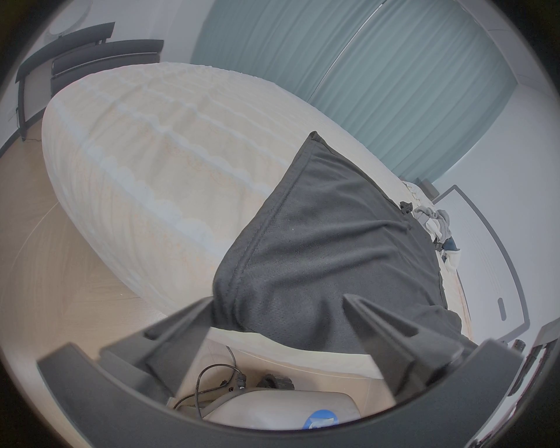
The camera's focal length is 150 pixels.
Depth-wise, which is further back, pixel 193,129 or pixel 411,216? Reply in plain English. Farther: pixel 411,216
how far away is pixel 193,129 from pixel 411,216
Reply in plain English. 0.652 m or so.
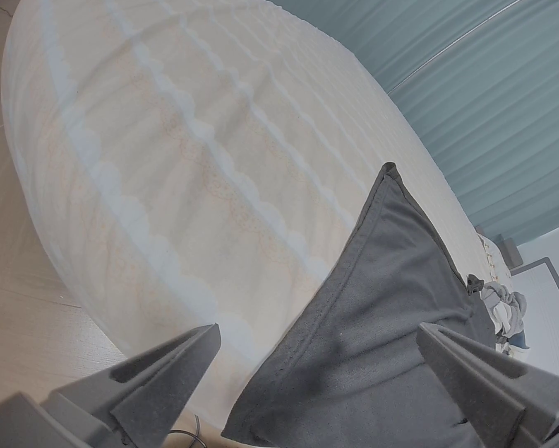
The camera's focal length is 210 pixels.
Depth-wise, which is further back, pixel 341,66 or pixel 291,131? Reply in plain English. Farther: pixel 341,66
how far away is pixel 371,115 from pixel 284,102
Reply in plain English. 0.359 m or so.
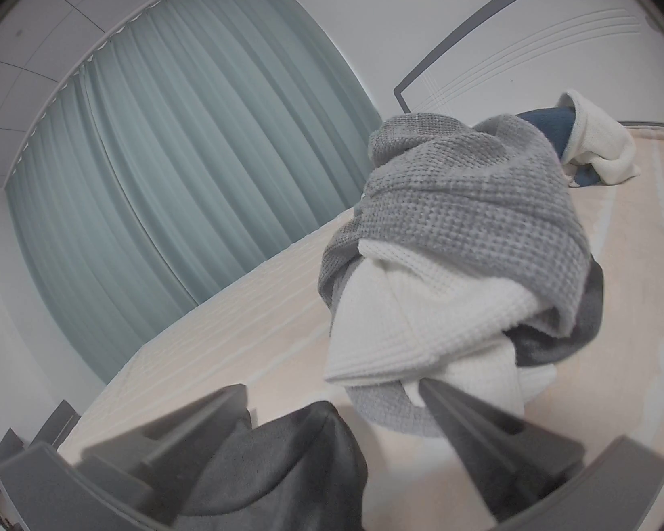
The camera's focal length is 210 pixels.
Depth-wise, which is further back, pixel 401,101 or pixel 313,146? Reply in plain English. Farther: pixel 313,146
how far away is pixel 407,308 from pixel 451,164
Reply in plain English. 0.059 m or so.
